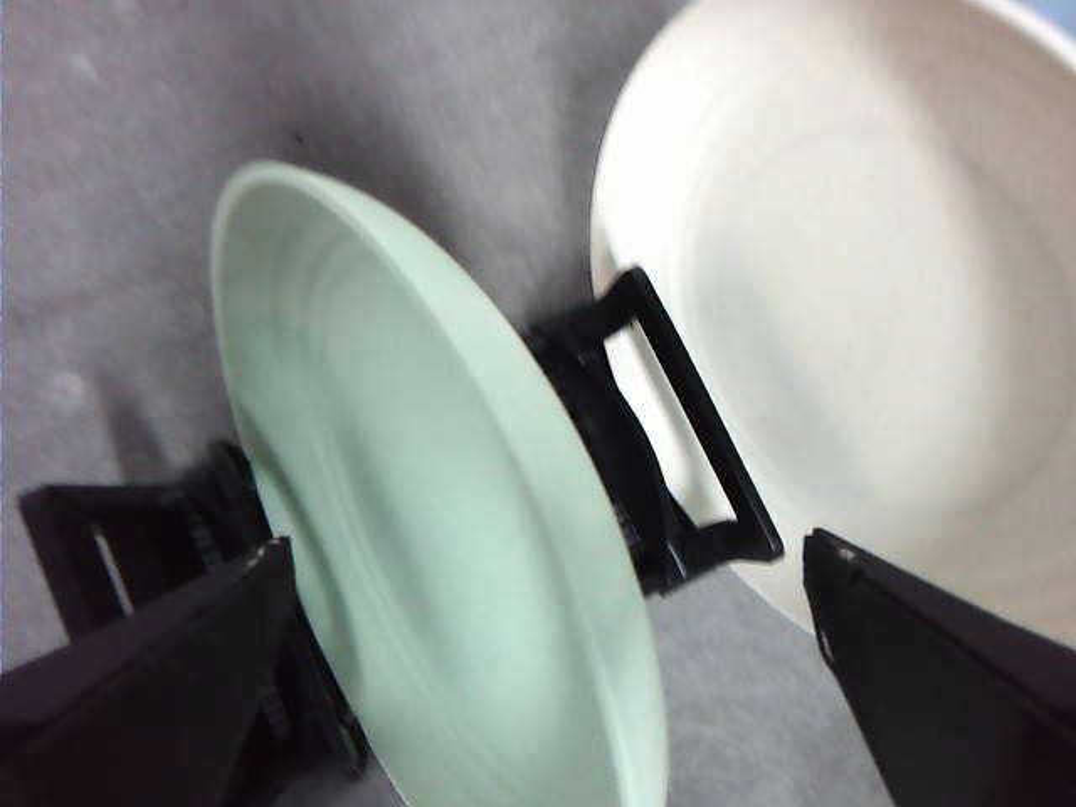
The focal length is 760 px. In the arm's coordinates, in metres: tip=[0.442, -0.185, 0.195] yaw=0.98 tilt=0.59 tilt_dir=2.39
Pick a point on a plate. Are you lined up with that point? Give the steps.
Plate: at (439, 537)
Going straight down, the gripper lands at: (550, 559)
Error right in the image: about -0.024 m
Error up in the image: about 0.008 m
Image right, in the arm's axes = (cos(yaw), sin(yaw)) = (cos(0.98), sin(0.98)) = (0.557, 0.830)
Image up, in the arm's axes = (-sin(yaw), cos(yaw)) = (-0.830, 0.557)
Move = error right * image right + error up * image up = -0.024 * (0.557, 0.830) + 0.008 * (-0.830, 0.557) = (-0.020, -0.015) m
New position = tip + move = (0.442, -0.185) + (-0.020, -0.015) = (0.422, -0.200) m
Length of the move = sqrt((-0.020)^2 + (-0.015)^2) = 0.025 m
Lined up (within 0.02 m)? 0.025 >= 0.02, so no
